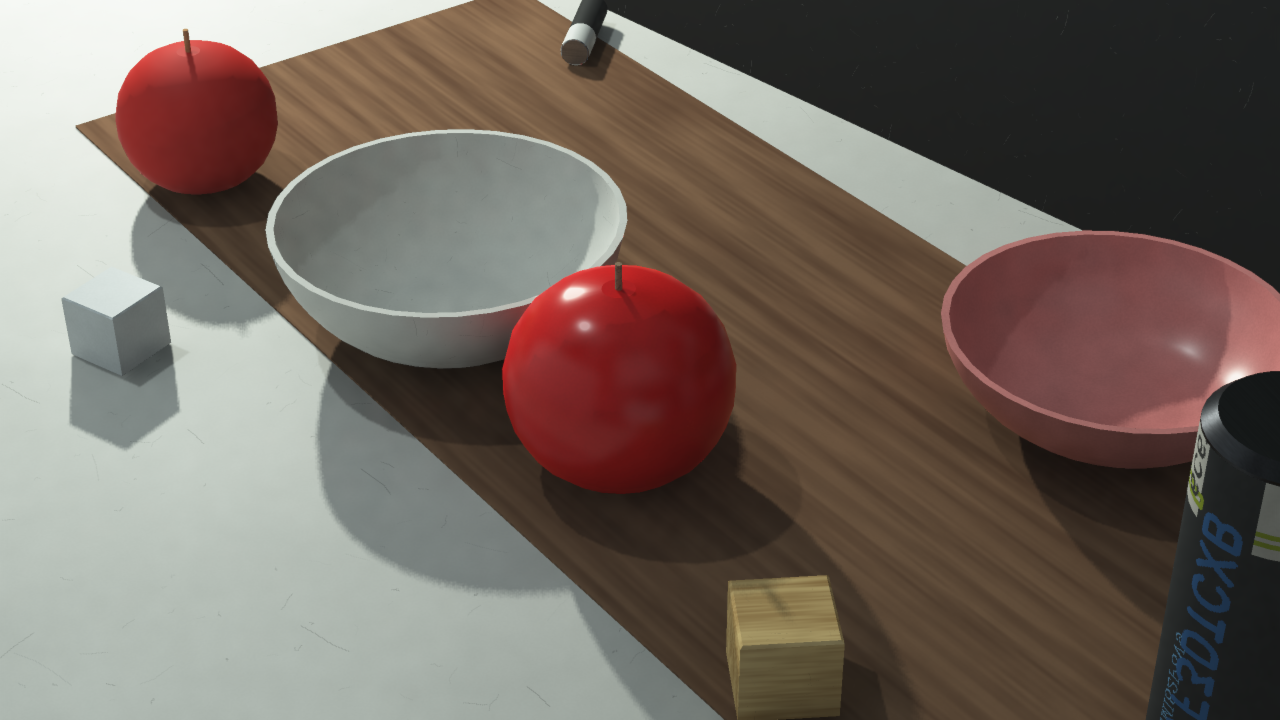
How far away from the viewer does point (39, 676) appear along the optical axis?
0.710 m

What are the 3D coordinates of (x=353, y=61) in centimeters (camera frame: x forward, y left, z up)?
(106.4, 14.1, 14.6)

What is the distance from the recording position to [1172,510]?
778 mm

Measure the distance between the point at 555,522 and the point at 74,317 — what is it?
0.217 metres

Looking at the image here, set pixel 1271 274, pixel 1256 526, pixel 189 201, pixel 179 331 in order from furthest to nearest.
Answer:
pixel 1271 274 > pixel 189 201 > pixel 179 331 > pixel 1256 526

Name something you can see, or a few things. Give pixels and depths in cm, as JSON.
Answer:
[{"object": "bowl", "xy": [440, 239], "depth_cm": 90.9}, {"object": "block", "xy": [116, 320], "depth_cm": 83.5}]

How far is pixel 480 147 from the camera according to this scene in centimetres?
90.7

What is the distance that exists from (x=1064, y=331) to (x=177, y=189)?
38.3 cm

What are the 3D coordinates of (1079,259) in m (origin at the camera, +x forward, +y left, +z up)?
(0.859, -0.174, 0.040)

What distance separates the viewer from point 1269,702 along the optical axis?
0.624 metres

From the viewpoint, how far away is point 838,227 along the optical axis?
3.072ft

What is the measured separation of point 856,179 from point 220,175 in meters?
0.280

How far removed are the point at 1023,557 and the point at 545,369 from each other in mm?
179

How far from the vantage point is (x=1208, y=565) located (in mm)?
611

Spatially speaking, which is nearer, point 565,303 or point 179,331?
point 565,303

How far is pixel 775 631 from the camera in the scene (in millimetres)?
677

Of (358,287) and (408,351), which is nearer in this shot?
(408,351)

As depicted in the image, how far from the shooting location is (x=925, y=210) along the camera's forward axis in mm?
950
